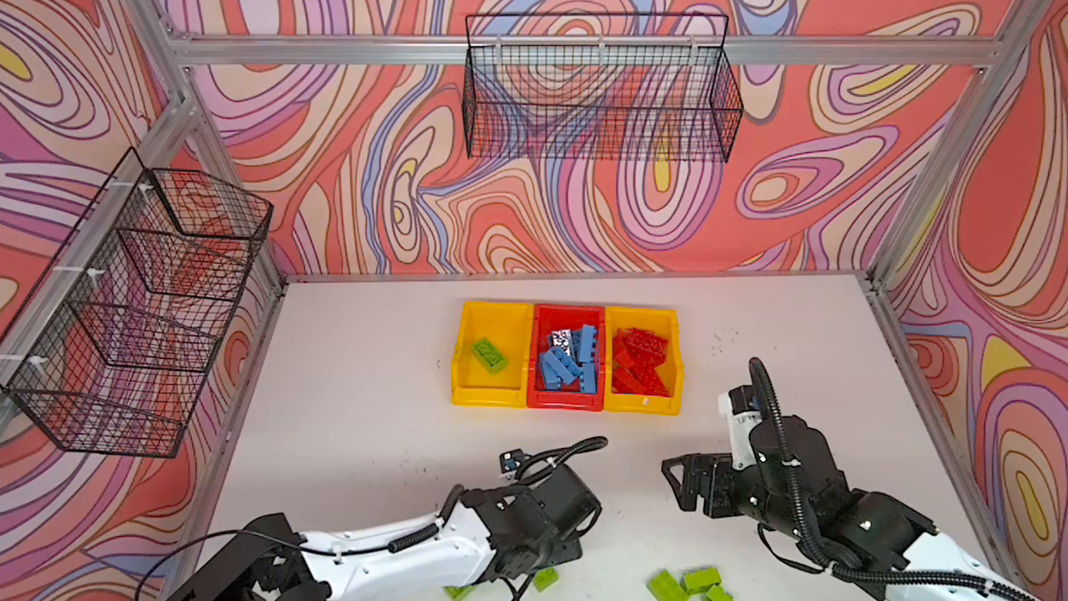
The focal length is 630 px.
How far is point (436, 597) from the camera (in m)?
0.849
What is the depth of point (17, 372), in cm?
62.1
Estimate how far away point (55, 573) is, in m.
0.719
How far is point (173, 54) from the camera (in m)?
0.911
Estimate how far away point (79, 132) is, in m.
0.764
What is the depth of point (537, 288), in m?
1.275
